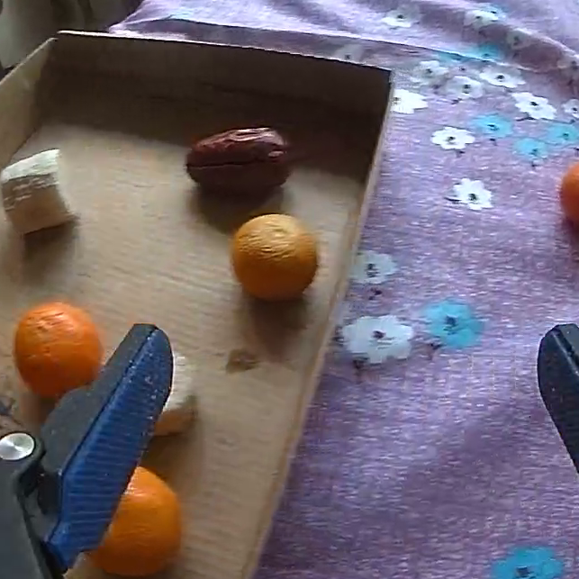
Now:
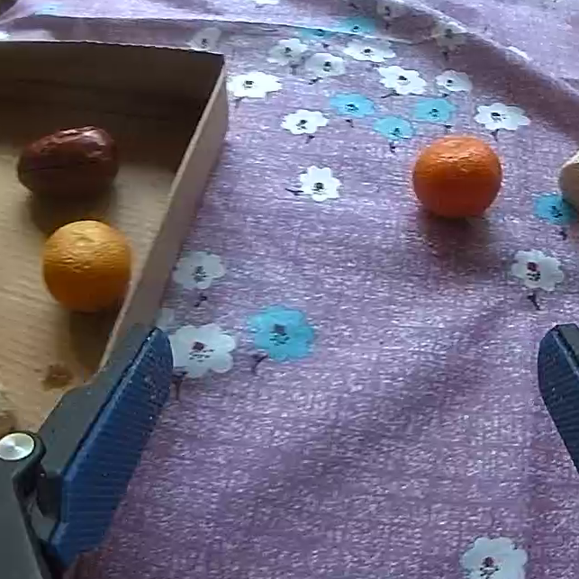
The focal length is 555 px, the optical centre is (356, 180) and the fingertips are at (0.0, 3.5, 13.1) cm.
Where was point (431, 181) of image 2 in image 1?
out of view
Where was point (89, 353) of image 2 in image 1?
[274, 339]
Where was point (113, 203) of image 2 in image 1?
[285, 201]
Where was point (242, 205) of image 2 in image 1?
[406, 210]
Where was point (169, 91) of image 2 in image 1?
[333, 99]
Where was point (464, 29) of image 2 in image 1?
out of view
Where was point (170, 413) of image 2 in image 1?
[352, 396]
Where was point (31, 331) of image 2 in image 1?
[209, 318]
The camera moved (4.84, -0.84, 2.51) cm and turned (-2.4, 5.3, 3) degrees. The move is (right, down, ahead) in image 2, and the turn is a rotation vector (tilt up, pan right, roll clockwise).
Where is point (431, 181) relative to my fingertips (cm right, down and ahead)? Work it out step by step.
Same point in image 1: out of view, so can't triangulate
Depth ≈ 21.8 cm
Right of the camera = (x − centre x) × depth / focal length = (431 − 356) × 21.8 / 555 = 2.9 cm
Down from the camera = (y − centre y) × depth / focal length = (181 − 180) × 21.8 / 555 = 0.0 cm
Offset = (right, down, depth) − fingertips = (2.9, 0.0, 21.8) − (0.0, 3.5, 13.1) = (2.9, -3.5, 8.7) cm
If I closed now, would that point be between the fingertips? no
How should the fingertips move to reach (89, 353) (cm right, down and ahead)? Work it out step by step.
Same point in image 1: (274, 339)
Lens distortion: too large to triangulate
Depth ≈ 17.5 cm
Right of the camera ≈ -9.5 cm
Down from the camera ≈ 6.2 cm
Offset = (right, down, depth) − fingertips = (-9.5, 6.2, 17.5) − (0.0, 3.5, 13.1) = (-9.5, 2.7, 4.4) cm
If I closed now, would that point be between the fingertips? no
